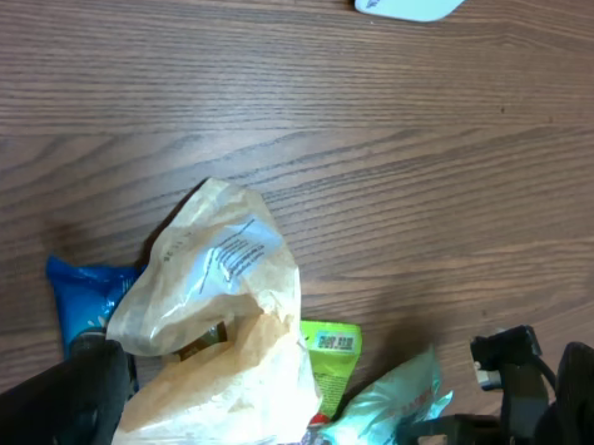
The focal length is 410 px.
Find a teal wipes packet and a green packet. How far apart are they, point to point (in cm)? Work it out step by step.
Teal wipes packet: at (400, 400), depth ≈ 34.6 cm
Green packet: at (332, 339), depth ≈ 33.2 cm
Gap in the image plane ≈ 8.1 cm
Depth gap = 34.6 - 33.2 = 1.4 cm
Total distance = √(gap in the image plane² + depth gap²) = √(8.1² + 1.4²) = 8.2 cm
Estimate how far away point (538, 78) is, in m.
0.414
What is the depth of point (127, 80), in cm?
27.3
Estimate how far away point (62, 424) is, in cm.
7.2
